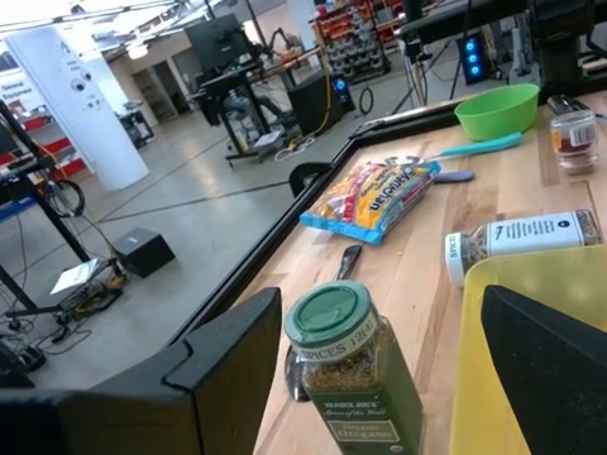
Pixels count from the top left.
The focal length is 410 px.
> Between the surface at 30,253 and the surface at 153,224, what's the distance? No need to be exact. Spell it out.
One hundred twenty-six centimetres.
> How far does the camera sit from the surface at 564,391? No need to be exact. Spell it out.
Seven centimetres.
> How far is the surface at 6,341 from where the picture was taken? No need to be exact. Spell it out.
Two hundred eighty-five centimetres.
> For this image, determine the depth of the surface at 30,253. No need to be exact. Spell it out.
Four hundred thirty-two centimetres.
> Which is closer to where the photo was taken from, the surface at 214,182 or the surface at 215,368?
The surface at 215,368.
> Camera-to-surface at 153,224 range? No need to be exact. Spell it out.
Four hundred twenty-one centimetres.
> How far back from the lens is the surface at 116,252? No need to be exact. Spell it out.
Three hundred thirty-one centimetres.
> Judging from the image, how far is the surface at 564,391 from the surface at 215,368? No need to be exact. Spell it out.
Six centimetres.
